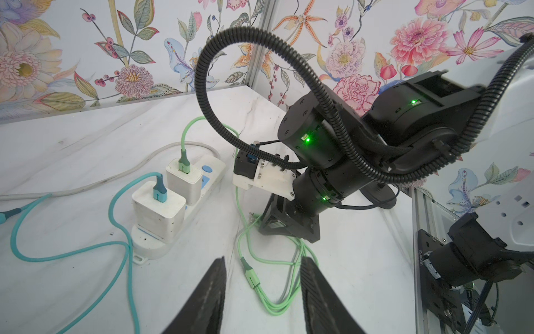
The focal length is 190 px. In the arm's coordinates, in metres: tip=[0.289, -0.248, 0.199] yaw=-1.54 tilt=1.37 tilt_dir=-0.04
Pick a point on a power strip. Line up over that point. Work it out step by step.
Power strip: at (151, 248)
Going straight down, the gripper lands: below the picture
Gap right in the picture ≈ -0.094 m
Gap up in the picture ≈ 0.077 m
Picture right, in the arm's axes = (cos(yaw), sin(yaw)) = (cos(-1.54), sin(-1.54)) = (0.031, -1.000)
Picture up, in the arm's axes = (-sin(yaw), cos(yaw)) = (1.000, 0.031)
Move = gap right * picture right + gap up * picture up = -0.094 * (0.031, -1.000) + 0.077 * (1.000, 0.031) = (0.074, 0.096) m
Goal = tip + move = (0.289, -0.248) + (0.074, 0.096) = (0.363, -0.152) m
Distance to move = sqrt(0.074^2 + 0.096^2) = 0.121 m
Already lined up (within 0.02 m)? 0.121 >= 0.02, so no
